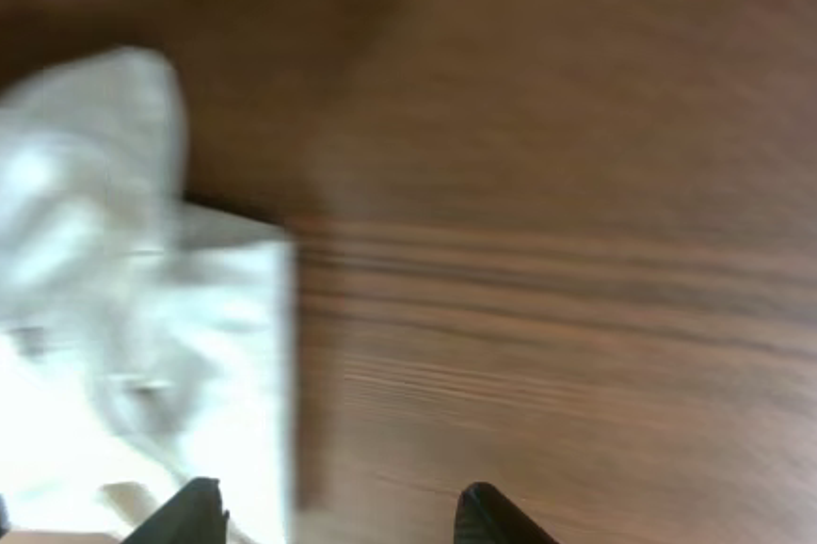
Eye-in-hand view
Compute the distance along the gripper's forward axis from the finger tips to the white cloth located at (70, 298). Use a full sentence.
=> Along where the gripper points, the separation between its tips and the white cloth located at (70, 298) is 11 cm.
how far left-right is the white cloth located at (70, 298) relative to the hand
Use a full sentence.
=> With respect to the gripper tips, the lateral displacement of the white cloth located at (70, 298) is 9 cm left.
